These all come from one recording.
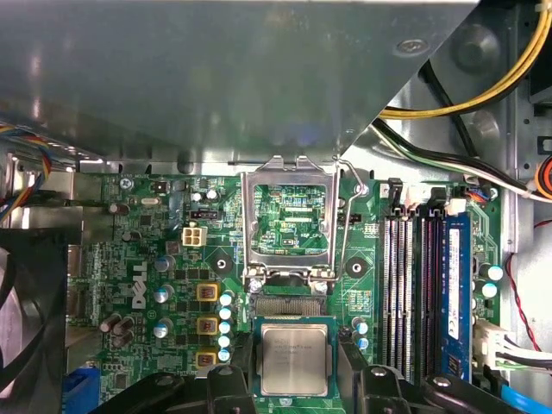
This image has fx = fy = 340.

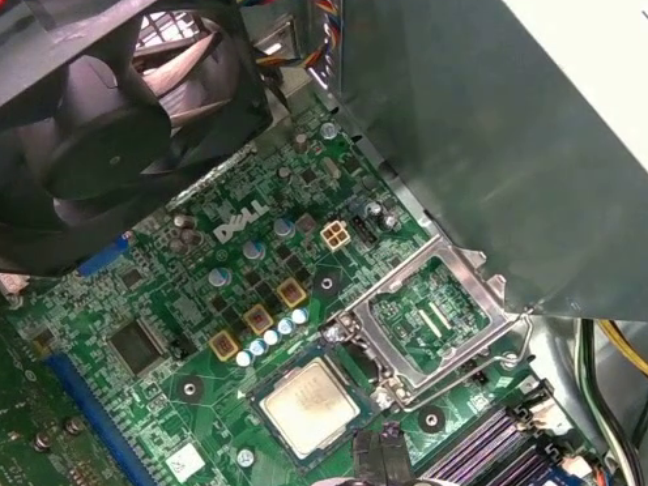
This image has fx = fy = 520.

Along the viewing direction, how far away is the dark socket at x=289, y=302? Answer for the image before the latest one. approximately 18.7 cm
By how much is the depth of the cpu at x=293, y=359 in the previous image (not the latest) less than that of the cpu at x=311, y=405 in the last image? 6.8 cm
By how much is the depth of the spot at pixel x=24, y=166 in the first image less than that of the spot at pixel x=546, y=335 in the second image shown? 7.7 cm
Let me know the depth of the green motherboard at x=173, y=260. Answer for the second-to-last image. approximately 19.2 cm
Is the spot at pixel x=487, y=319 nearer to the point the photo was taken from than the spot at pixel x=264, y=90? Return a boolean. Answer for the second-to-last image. false
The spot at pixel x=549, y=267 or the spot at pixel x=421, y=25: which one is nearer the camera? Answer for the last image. the spot at pixel x=421, y=25
